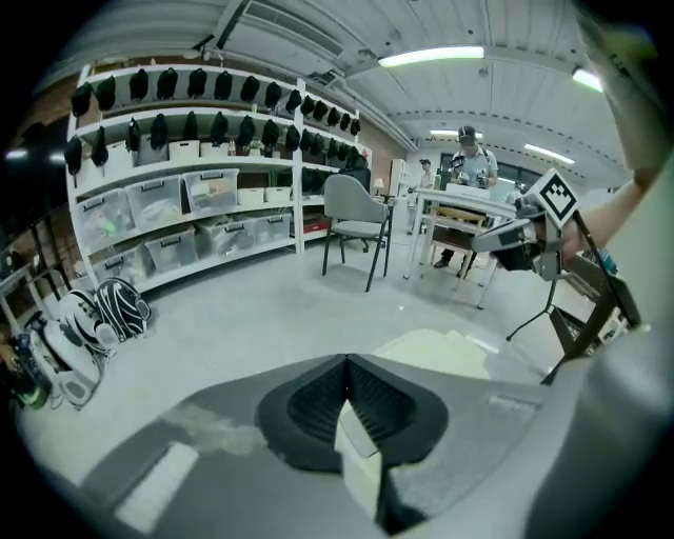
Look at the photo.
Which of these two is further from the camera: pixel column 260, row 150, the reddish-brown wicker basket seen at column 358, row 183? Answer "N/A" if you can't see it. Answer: N/A
Point to a chair. Answer "N/A" if you can't see it. Answer: column 352, row 211
Can you tell if pixel column 335, row 159 is closer to the camera than pixel column 280, row 164? (yes/no) Answer: no
